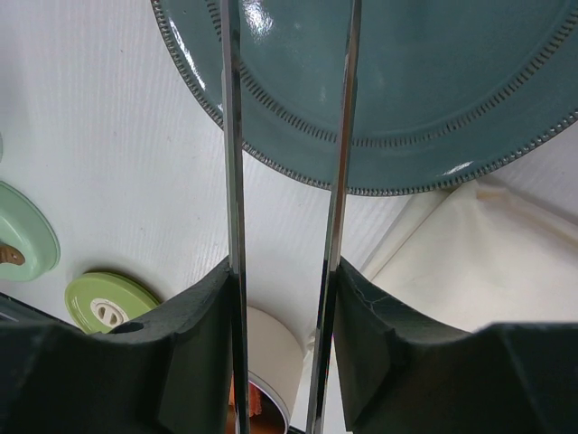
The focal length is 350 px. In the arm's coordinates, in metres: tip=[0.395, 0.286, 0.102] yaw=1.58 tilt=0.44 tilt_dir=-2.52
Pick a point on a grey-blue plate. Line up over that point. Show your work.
Grey-blue plate: pixel (468, 83)
Going straight down, the gripper lands at: (316, 189)
Gap right in the picture ≈ 0.071 m
Gap up in the picture ≈ 0.061 m
Picture right, in the arm's axes = (cos(yaw), sin(yaw)) = (cos(1.58), sin(1.58)) = (-0.009, 1.000)
Picture up, in the arm's axes = (-sin(yaw), cos(yaw)) = (-1.000, -0.009)
Move = gap right × picture right + gap up × picture up = 0.071 × (-0.009, 1.000) + 0.061 × (-1.000, -0.009) = (-0.062, 0.070) m
Goal = tip + move = (0.395, 0.286) + (-0.062, 0.070) = (0.333, 0.356) m
Distance to move = √((-0.062)² + 0.070²) = 0.094 m
Already lined up (within 0.02 m)? 0.094 ≥ 0.02, so no
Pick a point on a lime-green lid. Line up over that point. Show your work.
Lime-green lid: pixel (103, 300)
Going straight down, the gripper lands at: (316, 189)
Gap right in the picture ≈ -0.206 m
Gap up in the picture ≈ -0.152 m
Picture right, in the arm's axes = (cos(yaw), sin(yaw)) = (cos(1.58), sin(1.58)) = (-0.009, 1.000)
Picture up, in the arm's axes = (-sin(yaw), cos(yaw)) = (-1.000, -0.009)
Move = gap right × picture right + gap up × picture up = -0.206 × (-0.009, 1.000) + (-0.152) × (-1.000, -0.009) = (0.154, -0.205) m
Goal = tip + move = (0.395, 0.286) + (0.154, -0.205) = (0.549, 0.081) m
Distance to move = √(0.154² + (-0.205)²) = 0.256 m
Already lined up (within 0.02 m)? 0.256 ≥ 0.02, so no
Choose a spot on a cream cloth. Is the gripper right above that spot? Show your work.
Cream cloth: pixel (474, 257)
Going straight down, the gripper lands at: (316, 189)
Gap right in the picture ≈ 0.095 m
Gap up in the picture ≈ -0.032 m
Picture right, in the arm's axes = (cos(yaw), sin(yaw)) = (cos(1.58), sin(1.58)) = (-0.009, 1.000)
Picture up, in the arm's axes = (-sin(yaw), cos(yaw)) = (-1.000, -0.009)
Move = gap right × picture right + gap up × picture up = 0.095 × (-0.009, 1.000) + (-0.032) × (-1.000, -0.009) = (0.031, 0.095) m
Goal = tip + move = (0.395, 0.286) + (0.031, 0.095) = (0.426, 0.381) m
Distance to move = √(0.031² + 0.095²) = 0.100 m
Lined up (within 0.02 m)? 0.100 ≥ 0.02, so no
